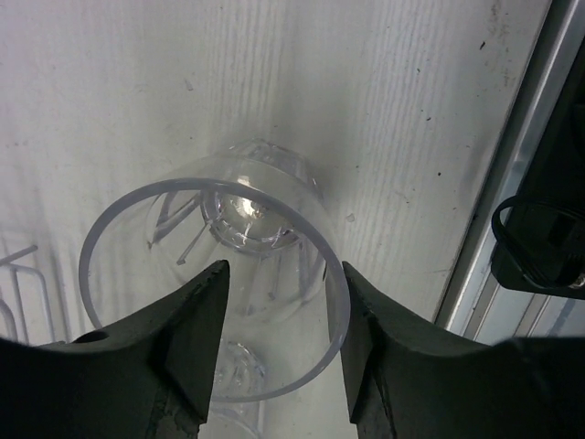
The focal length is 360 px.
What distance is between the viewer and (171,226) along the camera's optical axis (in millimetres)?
189

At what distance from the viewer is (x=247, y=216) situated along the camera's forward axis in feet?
0.622

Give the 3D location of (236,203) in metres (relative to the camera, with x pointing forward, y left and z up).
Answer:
(0.186, 0.032, 0.010)

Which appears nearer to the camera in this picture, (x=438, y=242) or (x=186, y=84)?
(x=186, y=84)

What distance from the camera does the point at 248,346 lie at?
0.763 ft

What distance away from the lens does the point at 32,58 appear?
0.538 feet

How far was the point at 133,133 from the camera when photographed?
0.176 metres

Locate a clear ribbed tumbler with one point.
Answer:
(260, 233)

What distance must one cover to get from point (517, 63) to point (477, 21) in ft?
0.084

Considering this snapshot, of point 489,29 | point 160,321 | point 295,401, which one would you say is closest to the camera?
point 160,321

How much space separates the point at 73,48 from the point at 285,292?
0.161m

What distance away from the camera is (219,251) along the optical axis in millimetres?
197

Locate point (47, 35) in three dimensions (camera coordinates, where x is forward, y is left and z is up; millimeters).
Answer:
(159, 114, 85)

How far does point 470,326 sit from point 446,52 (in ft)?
0.497

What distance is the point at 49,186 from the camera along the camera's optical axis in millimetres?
192

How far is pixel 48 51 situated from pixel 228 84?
8.4cm

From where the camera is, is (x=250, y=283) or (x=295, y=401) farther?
(x=295, y=401)

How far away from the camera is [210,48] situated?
6.20 inches
